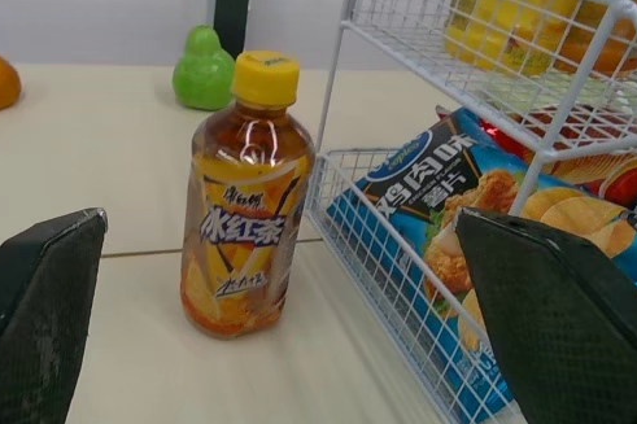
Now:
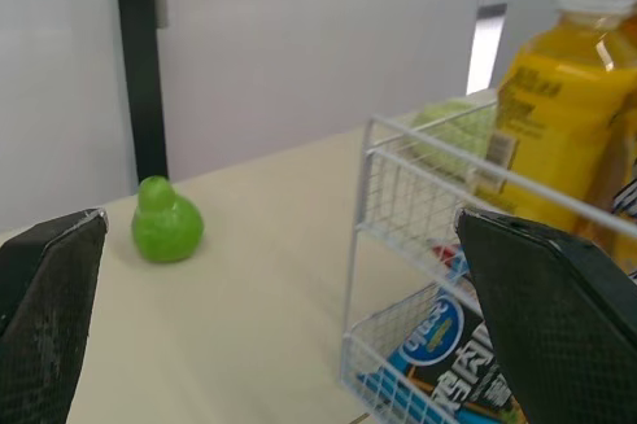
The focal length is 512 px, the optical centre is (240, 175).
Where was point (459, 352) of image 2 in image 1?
[415, 166]
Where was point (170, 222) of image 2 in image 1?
[207, 68]
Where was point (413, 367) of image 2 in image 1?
[369, 184]
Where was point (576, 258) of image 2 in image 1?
on the gripper
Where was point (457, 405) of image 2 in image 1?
[394, 208]
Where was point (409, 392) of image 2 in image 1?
[358, 205]
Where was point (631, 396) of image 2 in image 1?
on the gripper
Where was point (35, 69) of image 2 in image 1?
out of view
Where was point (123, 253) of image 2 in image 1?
[162, 95]
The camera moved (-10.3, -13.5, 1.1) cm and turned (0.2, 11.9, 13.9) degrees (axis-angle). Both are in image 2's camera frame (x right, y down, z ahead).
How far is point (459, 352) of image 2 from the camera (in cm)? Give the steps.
Match in image 1: (415, 166)
Lens distortion: small
Corrected for the turn = (415, 166) rotated by (-0.2, -11.9, -13.9) degrees = (297, 141)
Parallax in y = 141 - 352 = -211 px
Pixels from centre = 141 - 175 = -34 px
Depth = (focal length * move down - pixels from centre * move ahead) / parallax = (512 * (-13.5) - (-34) * 1.1) / (-211) = (-6912 - (-37.4)) / (-211) = -6874.6 / (-211) = 32.6 cm
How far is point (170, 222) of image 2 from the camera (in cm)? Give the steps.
Match in image 1: (207, 68)
Lens distortion: small
Corrected for the turn = (207, 68) rotated by (-0.2, -11.9, -13.9) degrees = (72, 90)
Parallax in y = 90 - 222 = -132 px
Pixels from centre = 90 - 175 = -85 px
Depth = (focal length * move down - pixels from centre * move ahead) / parallax = (512 * (-13.5) - (-85) * 1.1) / (-132) = (-6912 - (-93.5)) / (-132) = -6818.5 / (-132) = 51.7 cm
